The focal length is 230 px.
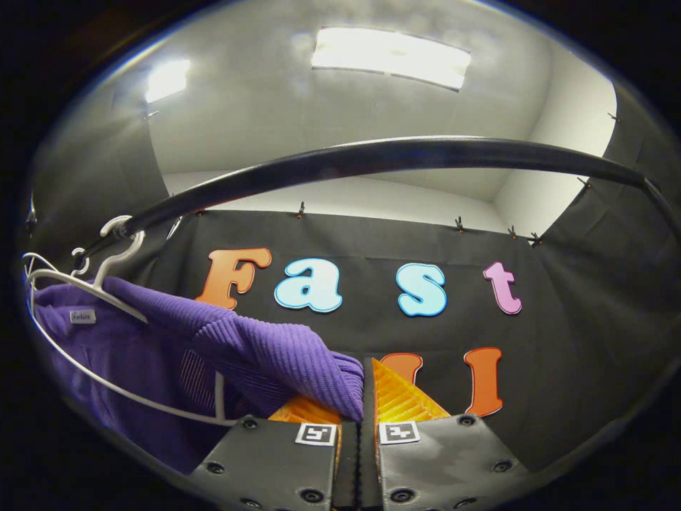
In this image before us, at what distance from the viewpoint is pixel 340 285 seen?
0.440 m

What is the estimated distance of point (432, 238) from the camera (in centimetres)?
50.4

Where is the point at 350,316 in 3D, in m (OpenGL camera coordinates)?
(0.018, -0.127, -0.403)

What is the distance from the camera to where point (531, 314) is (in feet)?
1.291

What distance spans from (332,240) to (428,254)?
217 mm

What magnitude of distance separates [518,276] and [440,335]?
300mm

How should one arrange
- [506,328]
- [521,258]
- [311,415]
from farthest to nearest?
[521,258] > [506,328] > [311,415]

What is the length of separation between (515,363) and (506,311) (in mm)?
140

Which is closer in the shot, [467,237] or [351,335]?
[351,335]

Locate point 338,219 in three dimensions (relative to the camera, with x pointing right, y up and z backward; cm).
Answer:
(-0.6, 9.6, -53.2)

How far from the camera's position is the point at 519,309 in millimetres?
402

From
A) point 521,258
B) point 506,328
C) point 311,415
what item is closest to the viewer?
point 311,415

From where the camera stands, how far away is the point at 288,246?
497 millimetres

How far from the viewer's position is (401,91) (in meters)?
0.700

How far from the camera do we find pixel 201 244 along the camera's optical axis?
49.8 cm

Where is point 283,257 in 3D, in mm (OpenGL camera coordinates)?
(-123, -6, -480)

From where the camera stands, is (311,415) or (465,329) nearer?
(311,415)

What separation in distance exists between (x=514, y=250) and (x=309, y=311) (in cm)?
56.3

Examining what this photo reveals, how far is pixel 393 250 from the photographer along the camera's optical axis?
485 millimetres

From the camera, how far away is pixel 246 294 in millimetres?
431

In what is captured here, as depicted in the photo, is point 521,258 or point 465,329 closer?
point 465,329

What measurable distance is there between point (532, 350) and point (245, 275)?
0.682 m

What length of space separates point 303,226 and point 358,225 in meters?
0.127
